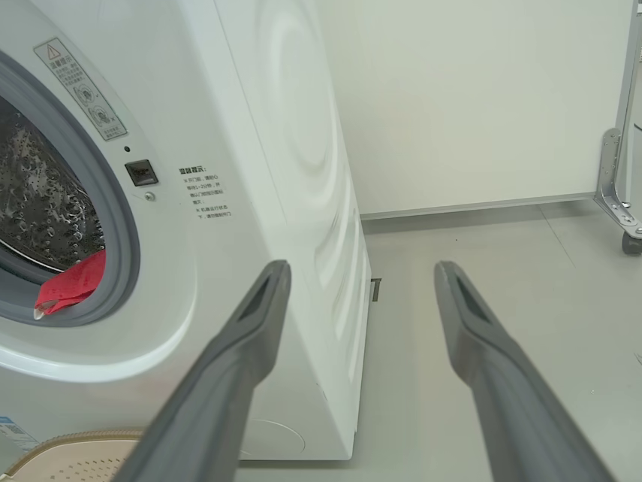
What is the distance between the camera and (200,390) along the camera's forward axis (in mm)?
67

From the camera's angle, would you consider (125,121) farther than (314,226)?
No

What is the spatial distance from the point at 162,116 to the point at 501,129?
31.30 inches

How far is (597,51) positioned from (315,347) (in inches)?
32.86

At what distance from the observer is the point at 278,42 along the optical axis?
397mm

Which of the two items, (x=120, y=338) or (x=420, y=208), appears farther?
(x=420, y=208)

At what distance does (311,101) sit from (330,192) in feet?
0.413

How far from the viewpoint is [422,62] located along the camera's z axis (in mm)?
804

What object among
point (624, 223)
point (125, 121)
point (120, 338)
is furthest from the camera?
point (624, 223)

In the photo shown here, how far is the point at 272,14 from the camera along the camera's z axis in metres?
0.385

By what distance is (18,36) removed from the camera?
0.923 feet

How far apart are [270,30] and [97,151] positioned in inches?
7.79

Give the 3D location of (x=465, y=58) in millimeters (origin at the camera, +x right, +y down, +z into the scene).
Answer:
(303, -388, 785)

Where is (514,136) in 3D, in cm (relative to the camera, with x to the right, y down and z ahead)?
(44.8, -24.5, 84.6)

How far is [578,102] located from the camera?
78.6 cm

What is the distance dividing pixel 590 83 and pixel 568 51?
8.8 centimetres

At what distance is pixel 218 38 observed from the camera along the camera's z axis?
27.5cm

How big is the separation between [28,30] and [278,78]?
201 millimetres

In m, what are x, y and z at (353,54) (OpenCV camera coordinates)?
(0.067, -0.405, 0.822)

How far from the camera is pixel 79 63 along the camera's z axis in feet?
0.926

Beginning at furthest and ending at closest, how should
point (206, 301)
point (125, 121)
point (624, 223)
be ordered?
point (624, 223), point (206, 301), point (125, 121)

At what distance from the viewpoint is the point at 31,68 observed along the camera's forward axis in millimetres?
294

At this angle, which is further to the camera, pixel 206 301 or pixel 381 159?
pixel 381 159
